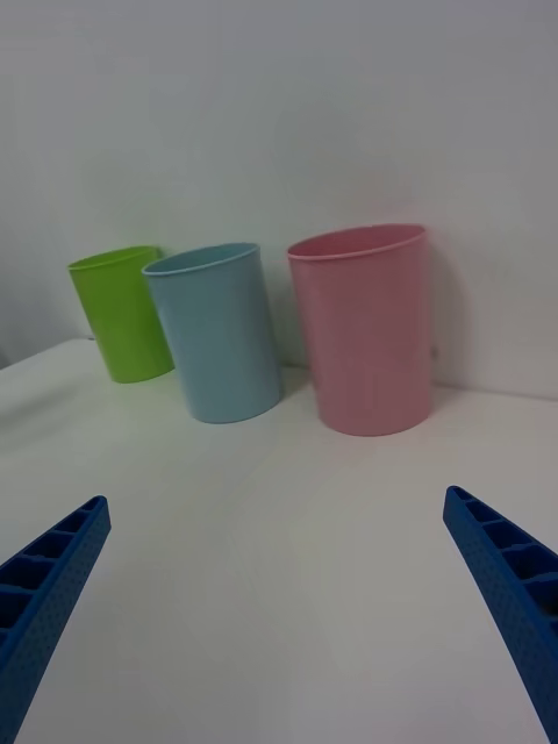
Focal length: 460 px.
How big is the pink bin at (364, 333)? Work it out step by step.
True size ≈ 25.3 cm
Opposite edges: (354, 228), (392, 433)
Size in the image = √((392 − 354)² + (433 − 228)²) = 208 px
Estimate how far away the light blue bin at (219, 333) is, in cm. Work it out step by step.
True size ≈ 14.2 cm
Opposite edges: (167, 344), (273, 325)
Size in the image = √((273 − 167)² + (344 − 325)²) = 108 px
Depth = focal length × true size / size in the image = 460 × 14.2 / 108 = 60.5 cm
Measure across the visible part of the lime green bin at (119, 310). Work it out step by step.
True size ≈ 24.3 cm
Opposite edges: (114, 251), (140, 381)
Size in the image = √((140 − 114)² + (381 − 251)²) = 133 px
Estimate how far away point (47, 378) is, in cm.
93.0
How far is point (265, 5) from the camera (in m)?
0.490
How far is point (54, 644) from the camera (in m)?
0.112
